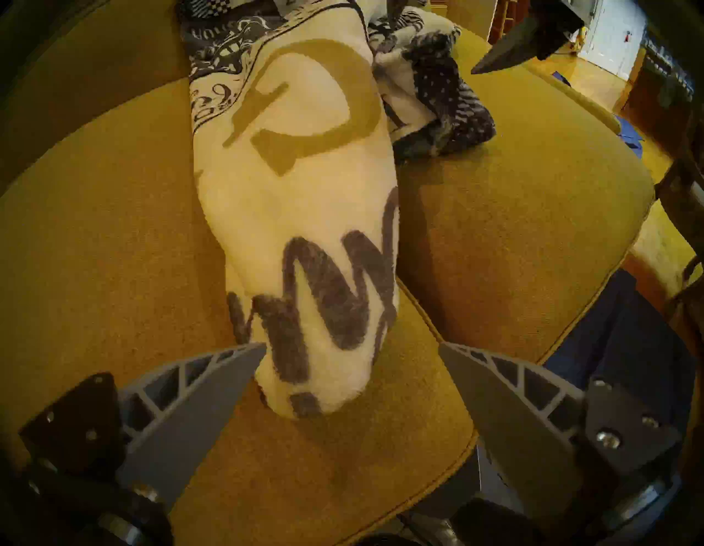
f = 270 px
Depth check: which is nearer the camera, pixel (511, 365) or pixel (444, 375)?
pixel (511, 365)
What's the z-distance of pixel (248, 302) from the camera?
roughly 14.2 centimetres
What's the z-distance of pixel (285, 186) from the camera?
roughly 14.9 centimetres
